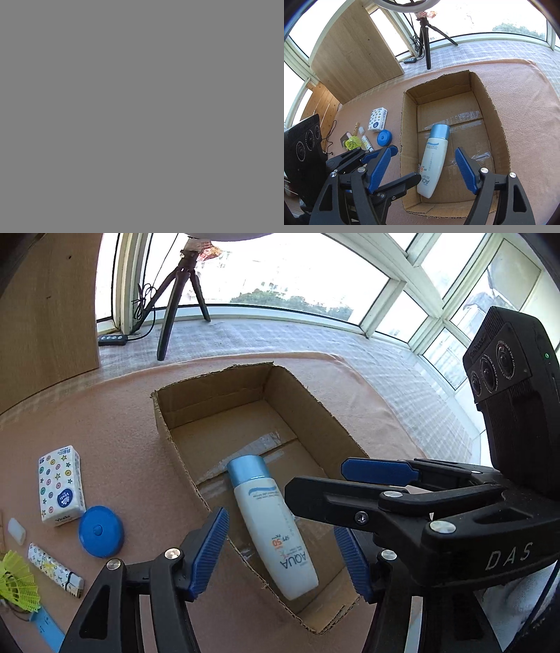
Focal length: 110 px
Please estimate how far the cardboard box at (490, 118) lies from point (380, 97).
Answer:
~38.9 centimeters
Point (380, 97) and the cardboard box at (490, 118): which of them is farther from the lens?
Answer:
point (380, 97)
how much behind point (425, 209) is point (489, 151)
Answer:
~3.5 centimeters
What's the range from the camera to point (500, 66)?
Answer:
~23.4 centimeters
